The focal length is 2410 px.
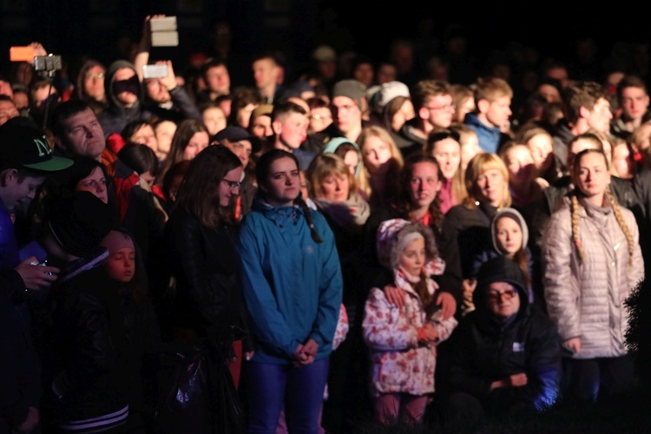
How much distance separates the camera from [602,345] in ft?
51.5

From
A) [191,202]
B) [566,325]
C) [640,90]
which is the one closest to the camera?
[191,202]

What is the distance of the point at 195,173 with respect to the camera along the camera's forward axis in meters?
13.0

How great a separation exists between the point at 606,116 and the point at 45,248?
987 centimetres

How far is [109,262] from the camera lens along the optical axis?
11.9 m

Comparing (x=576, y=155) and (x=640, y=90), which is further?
(x=640, y=90)

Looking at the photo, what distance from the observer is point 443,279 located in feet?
50.4

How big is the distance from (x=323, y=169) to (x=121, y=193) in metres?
2.24

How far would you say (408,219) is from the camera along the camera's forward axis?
15633 mm

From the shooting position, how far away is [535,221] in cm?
1683

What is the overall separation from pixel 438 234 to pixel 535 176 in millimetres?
2113

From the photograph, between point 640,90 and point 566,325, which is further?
point 640,90

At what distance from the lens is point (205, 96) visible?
21.9m

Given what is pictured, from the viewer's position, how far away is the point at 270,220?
538 inches

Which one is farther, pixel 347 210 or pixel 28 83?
pixel 28 83

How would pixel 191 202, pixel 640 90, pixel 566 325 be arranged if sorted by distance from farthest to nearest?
1. pixel 640 90
2. pixel 566 325
3. pixel 191 202

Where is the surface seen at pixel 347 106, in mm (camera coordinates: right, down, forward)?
(171, -857, 18641)

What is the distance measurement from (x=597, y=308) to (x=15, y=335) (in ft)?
24.5

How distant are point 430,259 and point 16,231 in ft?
13.2

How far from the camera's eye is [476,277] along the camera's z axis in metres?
15.7

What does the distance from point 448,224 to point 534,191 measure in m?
1.76

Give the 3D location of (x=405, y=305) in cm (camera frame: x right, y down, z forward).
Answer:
(49, 54, 1464)

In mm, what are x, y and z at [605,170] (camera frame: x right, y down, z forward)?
(1865, -309, 16048)
